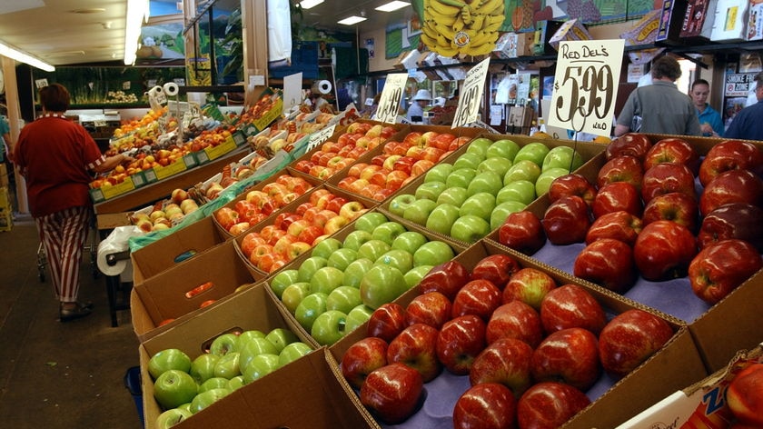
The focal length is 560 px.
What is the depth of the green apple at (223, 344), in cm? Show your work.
Edge pixels: (209, 347), (238, 341)
Actual span ≈ 11.0 cm
Span in pixels = √((238 - 209)² + (347 - 341)²) = 30 px
Distance from the camera = focal length · actual span / span in pixels = 560 · 11.0 / 30 = 205.3 cm
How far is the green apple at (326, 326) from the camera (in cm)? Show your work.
Edge pixels: (310, 330), (344, 330)
Actual span ≈ 11.1 cm
Span in pixels = 344 - 310 = 34 px
Distance from the camera = focal length · actual span / span in pixels = 560 · 11.1 / 34 = 182.8 cm
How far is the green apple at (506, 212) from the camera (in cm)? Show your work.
Edge pixels: (490, 227), (524, 204)
Actual span ≈ 14.8 cm
Span in pixels = √((524 - 490)² + (227 - 204)²) = 41 px
Distance from the camera = focal length · actual span / span in pixels = 560 · 14.8 / 41 = 202.1 cm
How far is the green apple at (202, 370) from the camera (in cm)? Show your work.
Edge pixels: (209, 353), (200, 383)
Actual span ≈ 11.3 cm
Span in pixels = √((209 - 200)² + (383 - 353)²) = 31 px
Distance from the camera = focal length · actual span / span in pixels = 560 · 11.3 / 31 = 204.1 cm
